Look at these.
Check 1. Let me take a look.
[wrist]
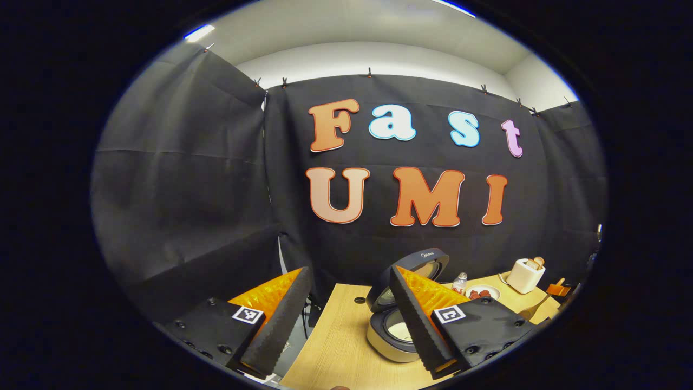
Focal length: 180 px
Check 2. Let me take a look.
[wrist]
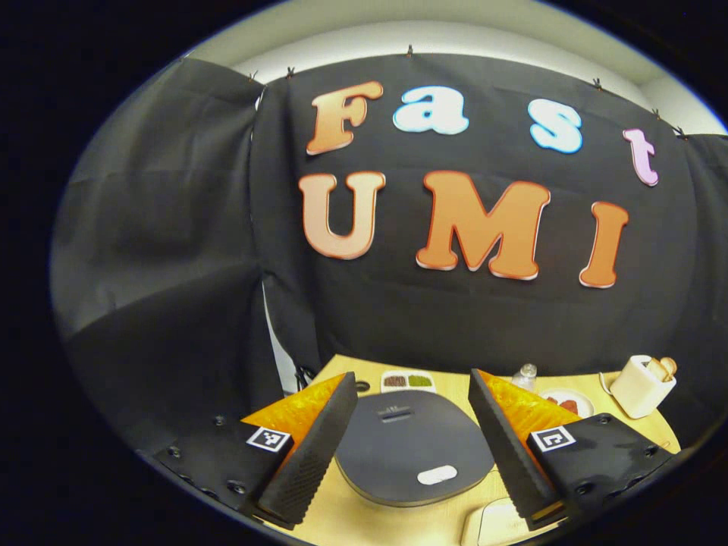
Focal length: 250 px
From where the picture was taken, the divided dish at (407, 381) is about 65.1 cm away.
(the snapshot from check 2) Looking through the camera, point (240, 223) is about 81.6 cm away.
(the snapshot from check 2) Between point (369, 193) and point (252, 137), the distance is 61.0 cm.
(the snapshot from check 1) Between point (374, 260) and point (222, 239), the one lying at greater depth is point (374, 260).
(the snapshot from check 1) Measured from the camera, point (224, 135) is 56.3 cm away.
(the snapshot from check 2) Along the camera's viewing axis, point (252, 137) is 76.8 cm out.
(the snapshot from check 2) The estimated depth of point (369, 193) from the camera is 68.4 cm.
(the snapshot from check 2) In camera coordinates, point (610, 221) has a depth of 42.3 cm.
